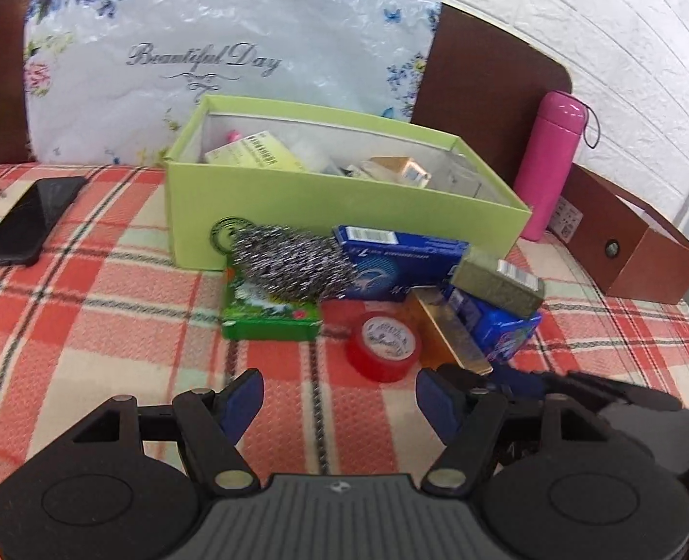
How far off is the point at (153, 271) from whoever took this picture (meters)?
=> 0.239 meters
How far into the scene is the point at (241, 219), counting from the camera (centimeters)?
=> 23.0 centimeters
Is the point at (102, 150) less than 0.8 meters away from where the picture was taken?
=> Yes
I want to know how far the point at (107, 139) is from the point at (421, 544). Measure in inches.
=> 18.6 inches
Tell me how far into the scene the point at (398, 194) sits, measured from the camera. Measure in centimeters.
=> 23.7 centimeters
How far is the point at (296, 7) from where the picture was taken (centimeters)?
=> 28.8 centimeters
